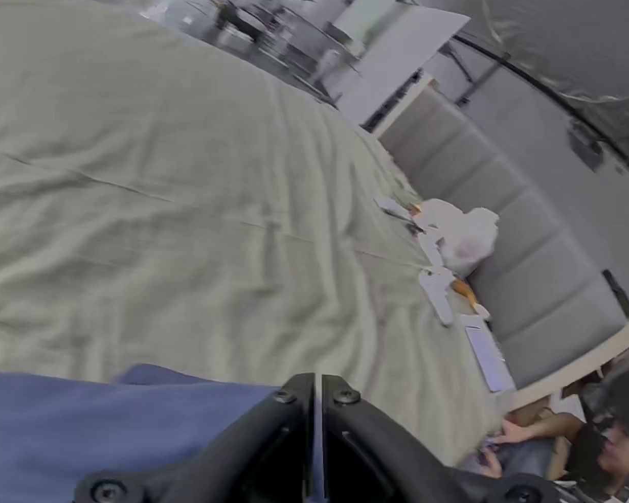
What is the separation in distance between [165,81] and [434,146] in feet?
2.90

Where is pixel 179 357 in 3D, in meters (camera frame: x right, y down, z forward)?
(-0.105, 0.082, 0.201)

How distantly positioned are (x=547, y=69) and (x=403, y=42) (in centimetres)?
224.9

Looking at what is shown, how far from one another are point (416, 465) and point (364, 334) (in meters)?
0.31

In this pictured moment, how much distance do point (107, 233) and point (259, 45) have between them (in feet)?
12.80

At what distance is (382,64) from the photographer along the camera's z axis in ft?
9.00

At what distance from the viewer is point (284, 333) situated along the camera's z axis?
0.924 ft

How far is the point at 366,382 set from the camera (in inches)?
11.99

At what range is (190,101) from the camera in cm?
45.3

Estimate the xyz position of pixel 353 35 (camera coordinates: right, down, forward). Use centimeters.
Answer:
(47.5, -278.1, 302.7)

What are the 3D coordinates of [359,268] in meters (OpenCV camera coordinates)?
(0.071, 0.027, 0.451)

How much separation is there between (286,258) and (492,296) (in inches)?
26.15

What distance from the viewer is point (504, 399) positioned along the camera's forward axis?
508 mm

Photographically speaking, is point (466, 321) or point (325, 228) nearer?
point (325, 228)

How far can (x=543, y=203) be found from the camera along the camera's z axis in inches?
25.22

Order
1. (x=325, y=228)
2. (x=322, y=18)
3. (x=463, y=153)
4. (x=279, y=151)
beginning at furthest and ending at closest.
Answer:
(x=322, y=18) > (x=463, y=153) > (x=279, y=151) > (x=325, y=228)

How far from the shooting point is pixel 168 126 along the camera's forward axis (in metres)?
0.37

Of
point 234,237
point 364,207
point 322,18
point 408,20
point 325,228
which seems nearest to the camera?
point 234,237

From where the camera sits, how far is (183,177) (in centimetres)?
32.8

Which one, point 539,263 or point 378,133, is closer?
point 539,263

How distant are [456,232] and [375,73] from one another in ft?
9.51

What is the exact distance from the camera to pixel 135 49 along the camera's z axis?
453 mm

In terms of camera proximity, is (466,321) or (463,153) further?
(463,153)
